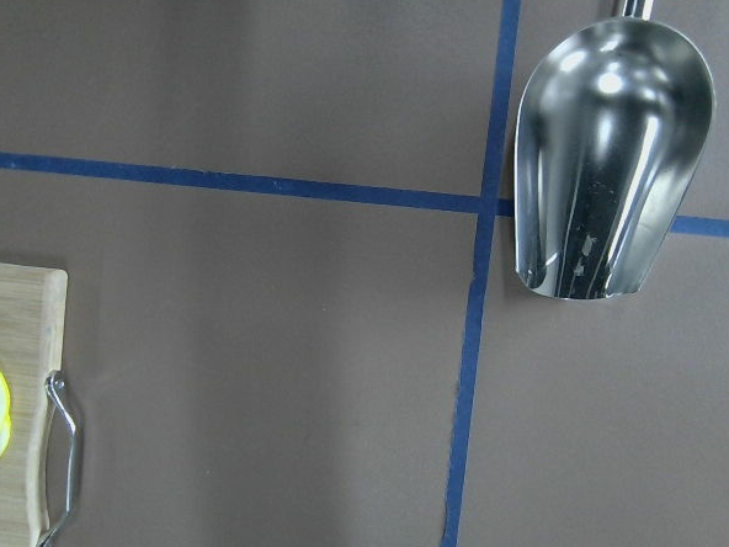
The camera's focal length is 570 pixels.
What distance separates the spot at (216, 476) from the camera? 352 mm
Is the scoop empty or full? It is empty.
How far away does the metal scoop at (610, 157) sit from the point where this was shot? 308 mm
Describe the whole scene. A grey surface is divided by blue lines that cross right of centre. A shiny metal scoop lies at the upper right, over one of the lines. At the left edge is part of a light wooden item with a metal handle and something yellow on it.
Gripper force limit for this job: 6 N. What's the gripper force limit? The gripper force limit is 6 N.
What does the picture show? A shiny metal scoop and part of a wooden board with a metal handle lie on a grey surface marked with blue lines.
